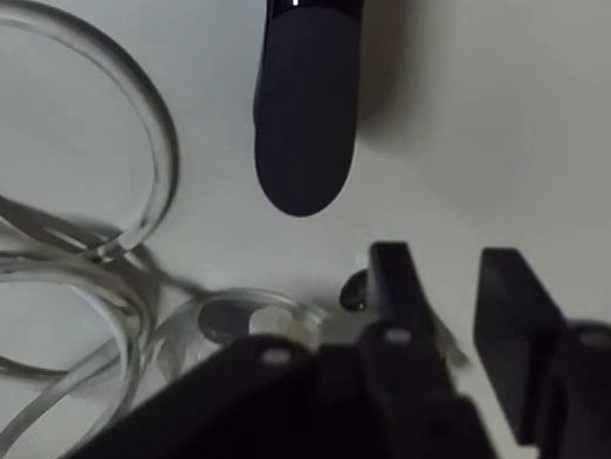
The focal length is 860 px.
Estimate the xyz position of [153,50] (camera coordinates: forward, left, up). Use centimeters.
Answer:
(33.5, 6.0, 7.1)

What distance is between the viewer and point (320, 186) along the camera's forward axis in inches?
11.84

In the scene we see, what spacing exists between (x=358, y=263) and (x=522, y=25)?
135 mm

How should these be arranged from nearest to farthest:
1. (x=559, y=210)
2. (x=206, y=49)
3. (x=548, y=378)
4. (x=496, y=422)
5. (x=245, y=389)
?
(x=245, y=389)
(x=548, y=378)
(x=206, y=49)
(x=559, y=210)
(x=496, y=422)

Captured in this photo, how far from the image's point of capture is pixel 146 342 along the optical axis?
42.8 centimetres

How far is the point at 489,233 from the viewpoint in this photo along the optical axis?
0.392 metres

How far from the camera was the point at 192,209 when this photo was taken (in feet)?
1.265

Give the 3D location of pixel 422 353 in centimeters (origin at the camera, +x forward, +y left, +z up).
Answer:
(12.5, -1.7, -1.8)

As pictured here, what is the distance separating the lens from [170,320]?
1.398ft

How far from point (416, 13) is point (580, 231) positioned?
0.134m

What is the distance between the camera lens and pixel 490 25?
0.326m

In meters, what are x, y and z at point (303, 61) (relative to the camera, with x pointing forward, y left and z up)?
(0.270, 0.001, 0.053)

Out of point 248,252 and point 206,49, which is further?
point 248,252

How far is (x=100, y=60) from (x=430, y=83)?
13.1 centimetres

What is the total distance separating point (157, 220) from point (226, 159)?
4.4 cm

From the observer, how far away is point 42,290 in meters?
0.417

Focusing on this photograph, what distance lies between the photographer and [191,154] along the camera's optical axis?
1.201 ft

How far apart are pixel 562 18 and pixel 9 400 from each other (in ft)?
1.130

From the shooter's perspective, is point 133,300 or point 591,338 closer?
point 591,338

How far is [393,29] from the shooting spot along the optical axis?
329mm

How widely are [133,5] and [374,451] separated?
0.257 meters

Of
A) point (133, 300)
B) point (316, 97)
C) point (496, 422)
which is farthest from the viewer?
point (496, 422)
